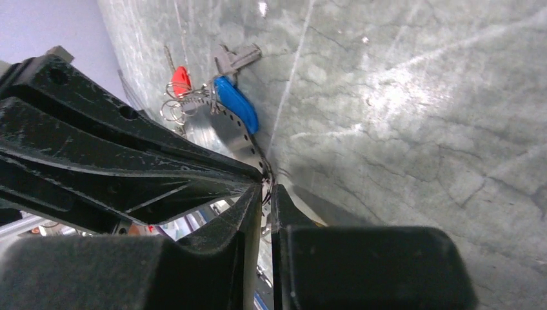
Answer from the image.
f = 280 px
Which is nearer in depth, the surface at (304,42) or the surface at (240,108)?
The surface at (304,42)
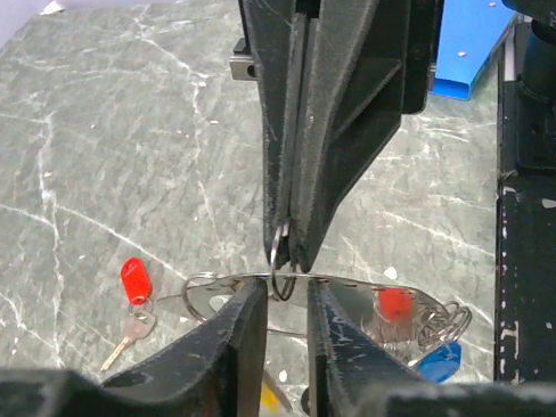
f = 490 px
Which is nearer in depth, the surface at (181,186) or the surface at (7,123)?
The surface at (181,186)
